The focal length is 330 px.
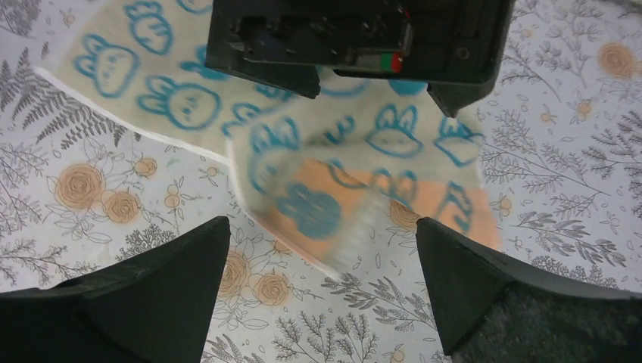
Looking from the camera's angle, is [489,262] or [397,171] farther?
[397,171]

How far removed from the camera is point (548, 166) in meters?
0.311

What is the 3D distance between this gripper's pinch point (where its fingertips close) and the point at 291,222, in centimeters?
14.0

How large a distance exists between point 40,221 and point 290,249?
21.3 centimetres

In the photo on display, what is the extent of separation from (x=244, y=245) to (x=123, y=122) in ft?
0.512

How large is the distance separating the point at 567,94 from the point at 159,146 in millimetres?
395

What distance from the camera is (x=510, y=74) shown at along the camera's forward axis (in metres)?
0.323

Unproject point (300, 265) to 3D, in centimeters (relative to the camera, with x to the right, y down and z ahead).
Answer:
(-2.0, 6.9, 28.3)

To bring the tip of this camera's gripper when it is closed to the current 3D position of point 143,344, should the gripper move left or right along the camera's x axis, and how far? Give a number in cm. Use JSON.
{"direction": "left", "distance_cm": 4.4}

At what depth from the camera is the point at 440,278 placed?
0.120 metres

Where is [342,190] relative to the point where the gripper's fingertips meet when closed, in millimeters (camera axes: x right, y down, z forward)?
(17, -13, 143)

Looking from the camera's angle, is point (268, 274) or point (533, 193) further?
point (533, 193)

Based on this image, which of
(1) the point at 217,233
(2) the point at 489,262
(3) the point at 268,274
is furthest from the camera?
(3) the point at 268,274

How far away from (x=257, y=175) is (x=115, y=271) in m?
0.203

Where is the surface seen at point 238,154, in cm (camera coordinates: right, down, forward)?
(-7.5, -2.7, 28.9)

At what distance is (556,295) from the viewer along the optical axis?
0.062 m

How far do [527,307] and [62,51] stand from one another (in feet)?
1.296

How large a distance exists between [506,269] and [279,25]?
0.384ft

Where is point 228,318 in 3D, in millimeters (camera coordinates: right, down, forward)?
(-80, 111, 273)

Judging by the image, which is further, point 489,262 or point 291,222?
point 291,222

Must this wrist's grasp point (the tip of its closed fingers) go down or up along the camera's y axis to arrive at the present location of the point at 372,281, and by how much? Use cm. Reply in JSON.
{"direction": "down", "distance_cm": 6.6}

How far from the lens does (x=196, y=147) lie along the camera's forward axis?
0.958ft

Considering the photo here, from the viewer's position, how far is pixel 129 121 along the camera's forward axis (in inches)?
11.52

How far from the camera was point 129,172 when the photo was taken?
0.938 feet

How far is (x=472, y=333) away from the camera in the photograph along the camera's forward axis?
0.094 meters

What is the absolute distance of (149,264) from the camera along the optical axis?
90 mm

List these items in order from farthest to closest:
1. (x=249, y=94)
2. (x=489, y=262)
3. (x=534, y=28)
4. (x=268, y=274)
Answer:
(x=534, y=28) > (x=249, y=94) > (x=268, y=274) > (x=489, y=262)
